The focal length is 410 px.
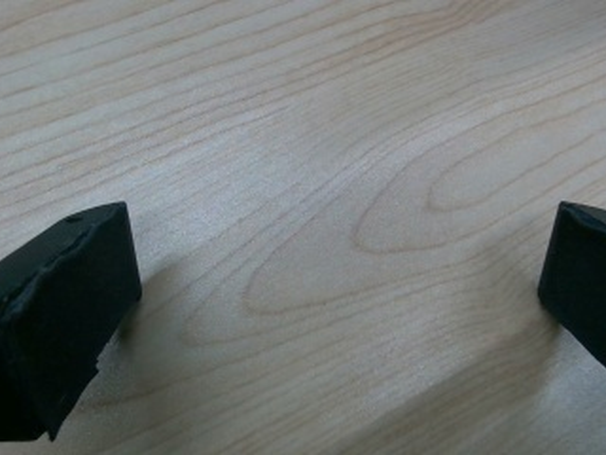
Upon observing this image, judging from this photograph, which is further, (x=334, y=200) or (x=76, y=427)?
(x=334, y=200)

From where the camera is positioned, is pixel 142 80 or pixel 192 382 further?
pixel 142 80

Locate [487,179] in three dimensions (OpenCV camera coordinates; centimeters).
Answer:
(4.8, -1.3, 10.6)

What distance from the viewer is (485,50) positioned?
123mm

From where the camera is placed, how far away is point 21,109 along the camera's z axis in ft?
0.37

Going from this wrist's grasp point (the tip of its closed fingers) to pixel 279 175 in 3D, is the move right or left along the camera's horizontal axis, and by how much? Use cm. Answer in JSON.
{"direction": "left", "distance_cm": 1.8}

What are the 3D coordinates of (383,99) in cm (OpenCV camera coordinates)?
(2.3, -3.6, 11.6)

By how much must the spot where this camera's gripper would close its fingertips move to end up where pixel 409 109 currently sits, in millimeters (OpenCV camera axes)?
(18, -35, 3)

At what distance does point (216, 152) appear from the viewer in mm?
108

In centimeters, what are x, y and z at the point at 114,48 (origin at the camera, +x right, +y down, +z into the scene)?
(-5.5, -5.3, 12.1)

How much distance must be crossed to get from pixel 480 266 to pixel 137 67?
0.11 meters

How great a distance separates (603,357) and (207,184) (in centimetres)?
9.1

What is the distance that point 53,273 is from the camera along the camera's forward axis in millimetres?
61

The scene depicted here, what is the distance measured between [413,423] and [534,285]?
0.04 metres

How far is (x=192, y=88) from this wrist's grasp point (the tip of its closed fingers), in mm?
60

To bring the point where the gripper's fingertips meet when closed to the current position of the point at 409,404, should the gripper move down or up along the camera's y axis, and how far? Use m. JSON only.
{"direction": "down", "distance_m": 0.035}

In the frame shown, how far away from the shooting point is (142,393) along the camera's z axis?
0.09m

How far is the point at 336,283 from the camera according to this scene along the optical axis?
0.10m

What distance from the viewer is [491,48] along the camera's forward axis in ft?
0.41

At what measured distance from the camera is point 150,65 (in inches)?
4.69

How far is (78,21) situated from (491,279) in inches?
5.43

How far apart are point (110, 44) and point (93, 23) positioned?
0.01 metres

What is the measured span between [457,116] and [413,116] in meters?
0.01

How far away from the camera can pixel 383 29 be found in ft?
0.41

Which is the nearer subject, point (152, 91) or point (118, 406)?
point (118, 406)
